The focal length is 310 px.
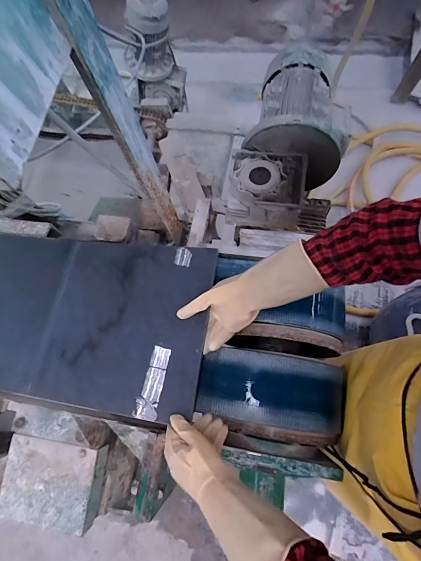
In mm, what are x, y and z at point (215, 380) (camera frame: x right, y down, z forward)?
(8, 173, 535)

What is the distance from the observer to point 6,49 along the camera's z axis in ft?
0.708

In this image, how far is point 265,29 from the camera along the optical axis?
224.0 centimetres

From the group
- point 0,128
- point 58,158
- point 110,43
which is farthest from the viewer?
point 58,158

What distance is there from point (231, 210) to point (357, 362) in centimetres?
40.5

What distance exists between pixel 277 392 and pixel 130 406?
0.799 ft

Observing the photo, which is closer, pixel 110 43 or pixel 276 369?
pixel 276 369

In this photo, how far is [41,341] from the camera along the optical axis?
0.570 m

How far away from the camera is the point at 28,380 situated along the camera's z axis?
0.554 meters

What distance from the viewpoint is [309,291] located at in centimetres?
45.3

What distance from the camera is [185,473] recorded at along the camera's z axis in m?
0.407

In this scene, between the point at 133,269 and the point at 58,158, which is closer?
the point at 133,269

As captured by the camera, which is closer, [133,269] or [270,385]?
[270,385]

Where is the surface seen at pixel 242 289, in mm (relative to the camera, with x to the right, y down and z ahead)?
(49, 14, 482)

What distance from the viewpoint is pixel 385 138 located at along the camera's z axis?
5.228ft

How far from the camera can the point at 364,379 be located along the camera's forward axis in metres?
0.527

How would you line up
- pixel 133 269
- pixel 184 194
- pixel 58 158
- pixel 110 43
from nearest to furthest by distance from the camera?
pixel 133 269 < pixel 184 194 < pixel 110 43 < pixel 58 158

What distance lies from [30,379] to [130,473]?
0.673m

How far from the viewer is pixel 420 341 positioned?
1.515ft

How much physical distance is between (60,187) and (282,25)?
201.6 cm

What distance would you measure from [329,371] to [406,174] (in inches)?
58.10

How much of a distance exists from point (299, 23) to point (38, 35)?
2.688 m

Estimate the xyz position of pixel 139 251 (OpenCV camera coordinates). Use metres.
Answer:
(-0.136, -0.055, 0.594)
